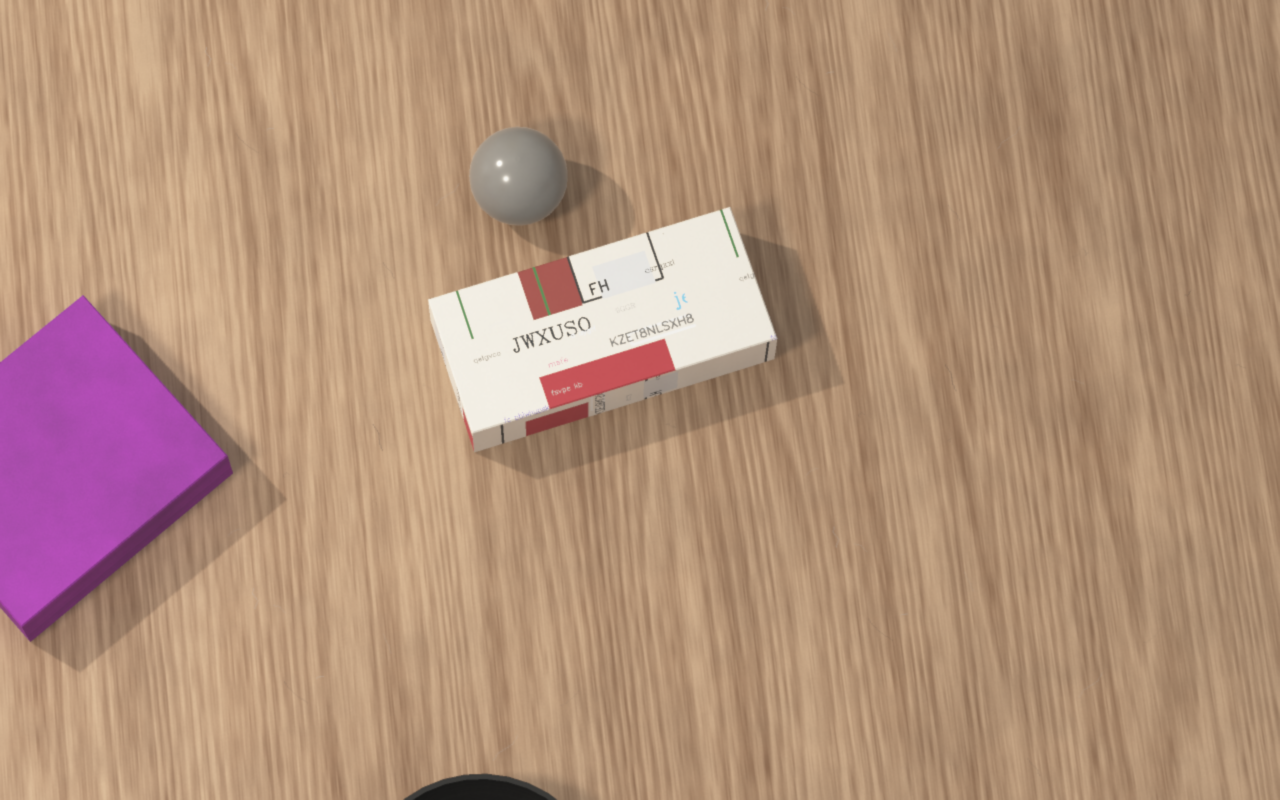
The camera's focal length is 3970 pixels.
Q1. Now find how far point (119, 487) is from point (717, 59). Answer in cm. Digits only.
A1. 44

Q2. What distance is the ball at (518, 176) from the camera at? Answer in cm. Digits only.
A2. 226

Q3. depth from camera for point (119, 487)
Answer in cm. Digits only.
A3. 222

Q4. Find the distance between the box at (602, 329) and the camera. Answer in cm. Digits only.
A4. 225

